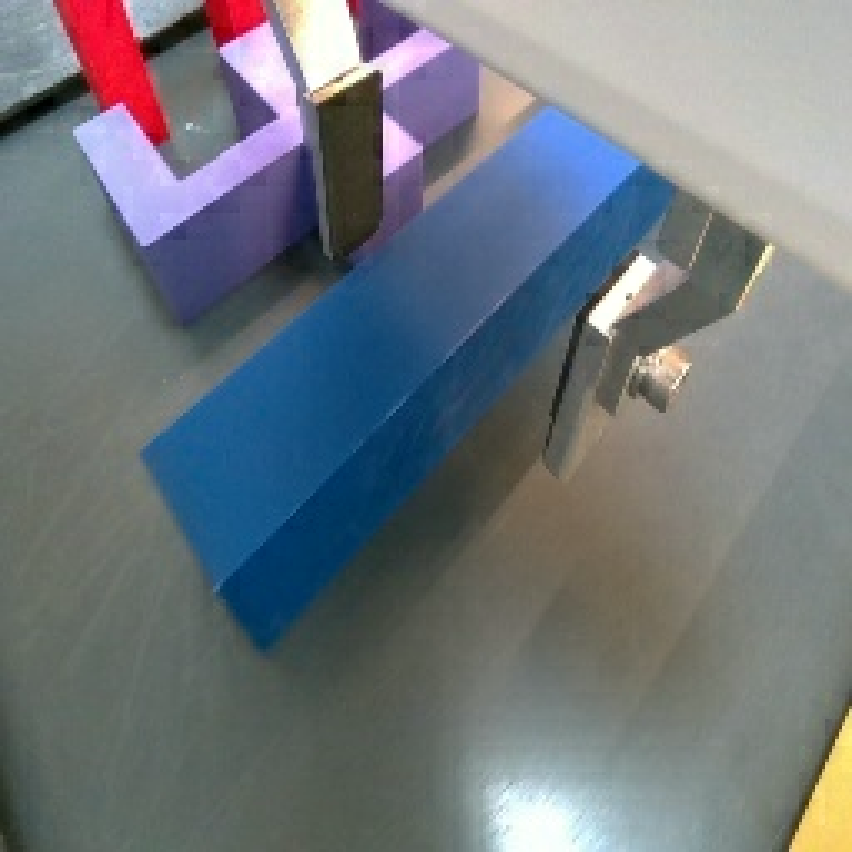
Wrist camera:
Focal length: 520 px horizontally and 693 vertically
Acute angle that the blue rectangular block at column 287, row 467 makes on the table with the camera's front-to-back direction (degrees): 47°
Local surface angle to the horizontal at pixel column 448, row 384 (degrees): 90°
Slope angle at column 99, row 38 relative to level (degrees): 90°
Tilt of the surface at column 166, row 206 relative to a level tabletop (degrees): 1°
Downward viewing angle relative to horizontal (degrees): 56°
